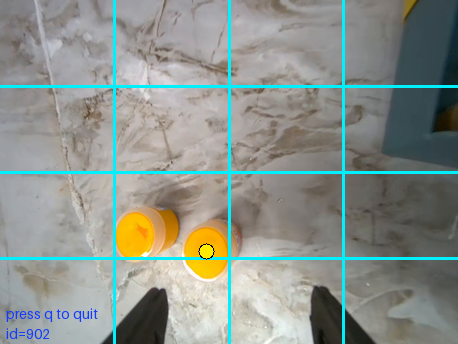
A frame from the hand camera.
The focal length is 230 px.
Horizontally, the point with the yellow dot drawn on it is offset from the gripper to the left.
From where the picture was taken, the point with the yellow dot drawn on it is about 5.7 in away.
